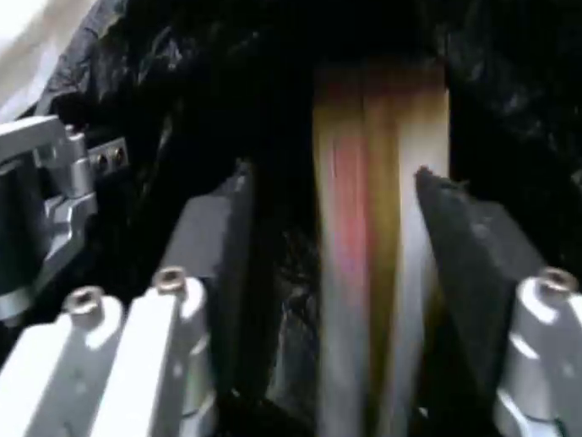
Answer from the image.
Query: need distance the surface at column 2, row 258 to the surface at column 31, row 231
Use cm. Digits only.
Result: 1.0
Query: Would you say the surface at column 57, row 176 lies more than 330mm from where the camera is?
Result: No.
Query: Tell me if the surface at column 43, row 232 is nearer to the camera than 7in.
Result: Yes.
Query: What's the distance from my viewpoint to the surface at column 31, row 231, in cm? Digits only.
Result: 12.9
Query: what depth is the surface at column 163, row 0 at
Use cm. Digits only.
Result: 18.3
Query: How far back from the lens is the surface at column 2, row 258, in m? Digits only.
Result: 0.122
